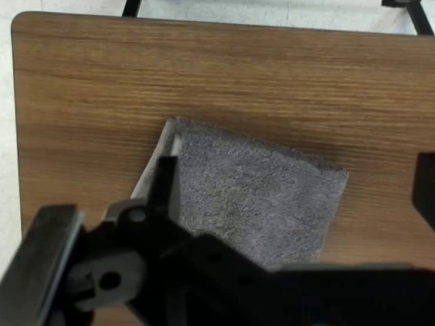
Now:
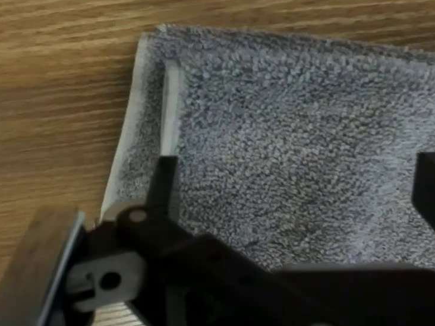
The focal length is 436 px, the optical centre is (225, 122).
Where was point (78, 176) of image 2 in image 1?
[123, 177]
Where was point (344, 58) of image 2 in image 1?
[256, 148]
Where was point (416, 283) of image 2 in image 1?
on the gripper
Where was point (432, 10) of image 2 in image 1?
[309, 134]
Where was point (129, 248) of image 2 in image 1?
on the gripper
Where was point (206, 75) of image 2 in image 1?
[191, 144]
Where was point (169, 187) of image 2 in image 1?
on the gripper
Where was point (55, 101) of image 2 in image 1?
[122, 139]
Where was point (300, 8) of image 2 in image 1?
[245, 120]
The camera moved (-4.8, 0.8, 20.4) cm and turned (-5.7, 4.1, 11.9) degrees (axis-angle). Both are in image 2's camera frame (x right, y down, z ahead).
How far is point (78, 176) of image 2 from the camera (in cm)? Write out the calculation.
Same point in image 1: (123, 177)
Lens distortion: small
Corrected for the turn = (123, 177) rotated by (5.7, -4.1, -11.9) degrees = (100, 157)
Disparity in x = 100 − 78 = 22 px
Pixels from centre = 100 − 225 = -125 px
Depth = (focal length × move right − pixels from centre × move ahead) / disparity = (436 × (-4.8) − (-125) × 20.4) / 22 = (-2092.8 − (-2550)) / 22 = 457.2 / 22 = 20.8 cm
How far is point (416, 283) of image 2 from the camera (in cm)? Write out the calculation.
Same point in image 1: it moves with the camera, so can't triangulate
Estimated depth ≈ 9.4 cm
